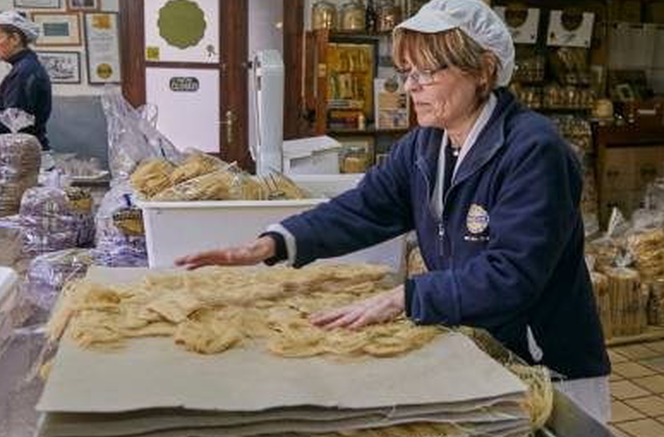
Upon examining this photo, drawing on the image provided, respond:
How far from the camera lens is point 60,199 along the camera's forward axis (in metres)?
2.48

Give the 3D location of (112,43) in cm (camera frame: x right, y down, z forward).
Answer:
(-194, -155, 689)

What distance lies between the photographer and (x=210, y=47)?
710 cm

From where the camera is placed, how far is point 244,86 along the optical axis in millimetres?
7226

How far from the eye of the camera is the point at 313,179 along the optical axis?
264cm

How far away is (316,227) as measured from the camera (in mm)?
1696

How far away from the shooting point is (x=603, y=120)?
301 inches

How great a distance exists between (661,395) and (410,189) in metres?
2.65

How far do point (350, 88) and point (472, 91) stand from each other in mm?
5438

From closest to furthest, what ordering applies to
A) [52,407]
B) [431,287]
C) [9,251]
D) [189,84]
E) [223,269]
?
[52,407] → [431,287] → [223,269] → [9,251] → [189,84]

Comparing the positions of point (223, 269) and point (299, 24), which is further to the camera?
point (299, 24)

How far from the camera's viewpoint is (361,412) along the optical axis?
89cm

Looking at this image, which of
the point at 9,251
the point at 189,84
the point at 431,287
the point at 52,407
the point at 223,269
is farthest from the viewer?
the point at 189,84

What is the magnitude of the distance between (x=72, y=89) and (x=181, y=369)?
6.43 m

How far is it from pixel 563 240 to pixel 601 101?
22.4ft

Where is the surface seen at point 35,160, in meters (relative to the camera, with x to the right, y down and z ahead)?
(-1.17, -0.23, 3.09)

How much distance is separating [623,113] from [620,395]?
15.6 feet

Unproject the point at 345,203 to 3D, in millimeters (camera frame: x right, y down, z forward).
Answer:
(32, -36, 1784)

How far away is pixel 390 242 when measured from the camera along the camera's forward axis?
221cm

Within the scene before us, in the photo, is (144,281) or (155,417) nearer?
(155,417)

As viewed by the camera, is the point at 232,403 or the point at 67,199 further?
the point at 67,199

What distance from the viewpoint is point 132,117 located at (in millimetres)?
2909

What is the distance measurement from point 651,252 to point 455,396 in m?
4.41
